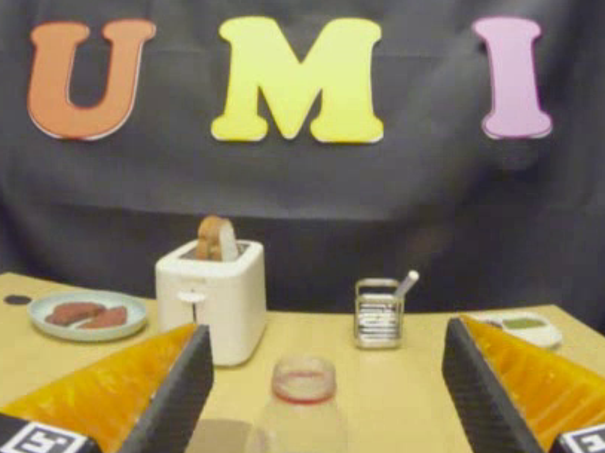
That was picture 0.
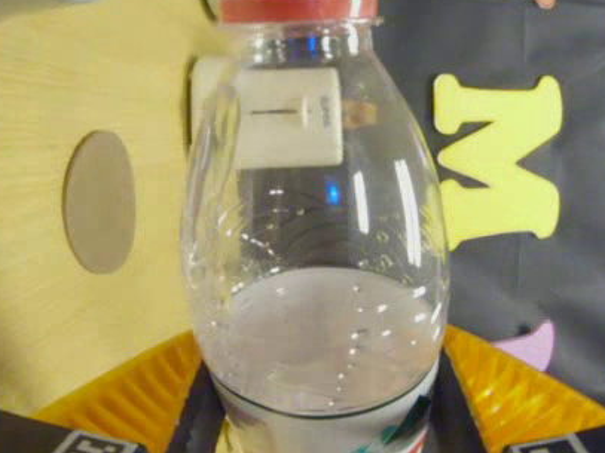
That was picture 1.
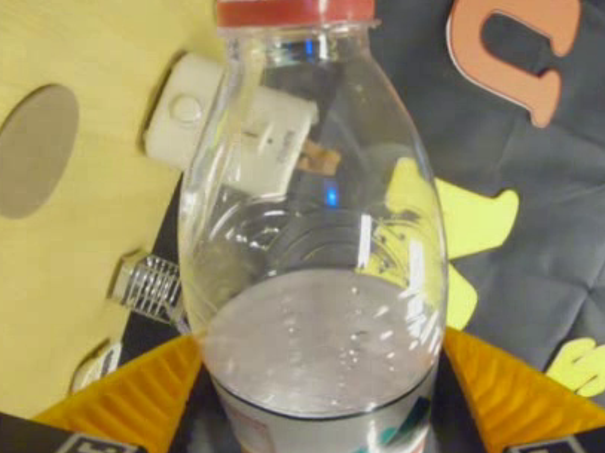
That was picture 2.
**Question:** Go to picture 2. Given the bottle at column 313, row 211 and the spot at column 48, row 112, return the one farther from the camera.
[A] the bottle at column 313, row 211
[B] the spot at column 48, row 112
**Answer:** B

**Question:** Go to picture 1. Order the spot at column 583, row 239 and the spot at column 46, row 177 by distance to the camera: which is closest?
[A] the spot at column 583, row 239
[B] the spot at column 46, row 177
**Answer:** B

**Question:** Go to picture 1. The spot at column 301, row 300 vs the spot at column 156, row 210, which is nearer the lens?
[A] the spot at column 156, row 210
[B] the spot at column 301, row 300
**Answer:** B

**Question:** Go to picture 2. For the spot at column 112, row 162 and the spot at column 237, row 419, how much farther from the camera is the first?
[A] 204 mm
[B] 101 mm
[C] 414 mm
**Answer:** C

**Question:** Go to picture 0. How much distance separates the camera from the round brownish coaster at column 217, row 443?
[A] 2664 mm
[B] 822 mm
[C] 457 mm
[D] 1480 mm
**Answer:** C

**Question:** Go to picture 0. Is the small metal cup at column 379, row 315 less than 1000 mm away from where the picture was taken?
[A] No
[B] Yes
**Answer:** B

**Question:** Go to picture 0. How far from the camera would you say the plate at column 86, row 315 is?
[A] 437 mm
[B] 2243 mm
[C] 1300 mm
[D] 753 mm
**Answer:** D

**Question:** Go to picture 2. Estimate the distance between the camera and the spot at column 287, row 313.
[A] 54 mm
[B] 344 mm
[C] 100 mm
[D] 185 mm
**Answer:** C

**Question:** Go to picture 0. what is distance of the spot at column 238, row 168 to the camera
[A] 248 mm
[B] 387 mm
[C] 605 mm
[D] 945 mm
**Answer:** D

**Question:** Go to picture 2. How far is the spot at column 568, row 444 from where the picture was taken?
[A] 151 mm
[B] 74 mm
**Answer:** B

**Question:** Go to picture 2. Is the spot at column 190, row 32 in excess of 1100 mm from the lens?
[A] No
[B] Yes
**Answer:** A

